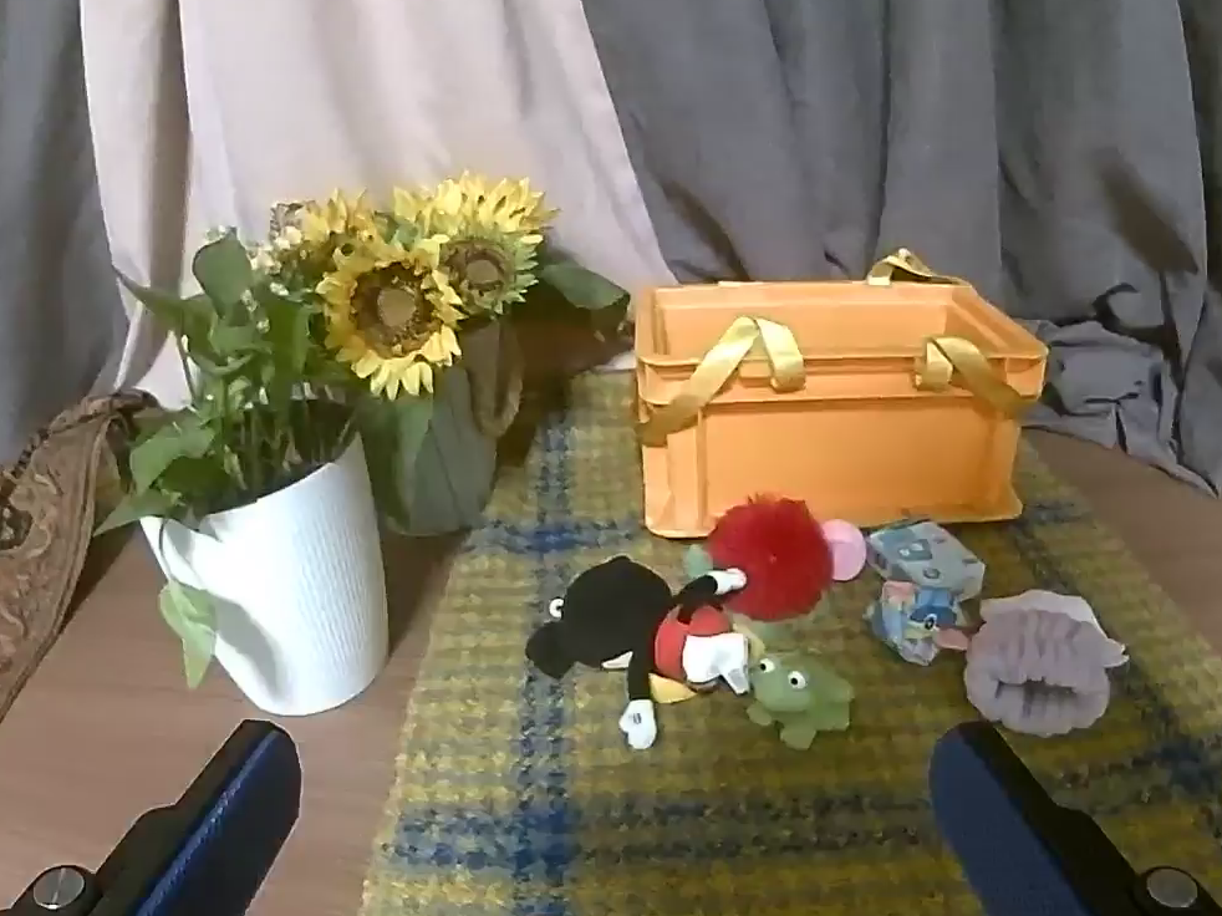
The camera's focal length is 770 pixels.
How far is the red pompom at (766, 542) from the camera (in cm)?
45.2
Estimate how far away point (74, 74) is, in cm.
51.5
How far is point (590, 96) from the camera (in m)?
0.62
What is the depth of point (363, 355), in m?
0.44
